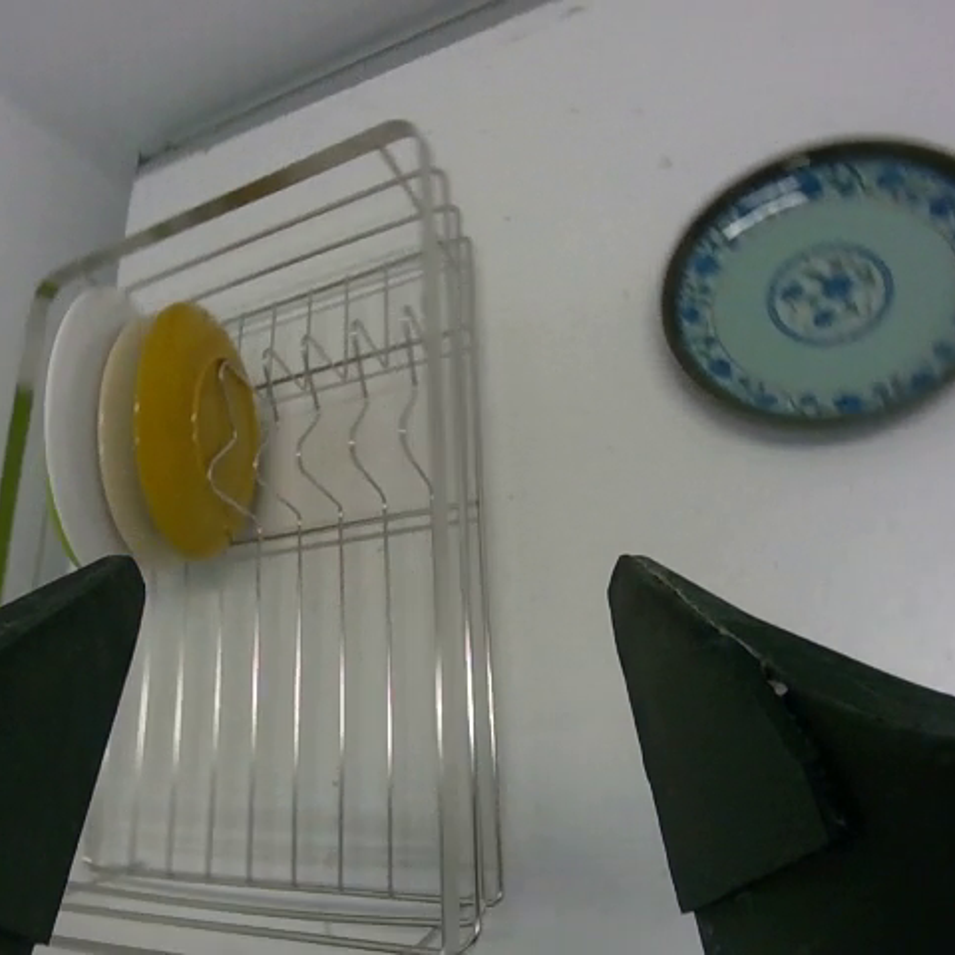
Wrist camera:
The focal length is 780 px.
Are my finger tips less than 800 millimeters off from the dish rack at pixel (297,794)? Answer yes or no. Yes
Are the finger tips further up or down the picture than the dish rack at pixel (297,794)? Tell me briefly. In the picture, the finger tips appear further up.
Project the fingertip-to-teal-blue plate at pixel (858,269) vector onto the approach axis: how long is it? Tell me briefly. 225 millimeters ahead.
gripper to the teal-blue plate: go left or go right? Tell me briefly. Right, that's it.
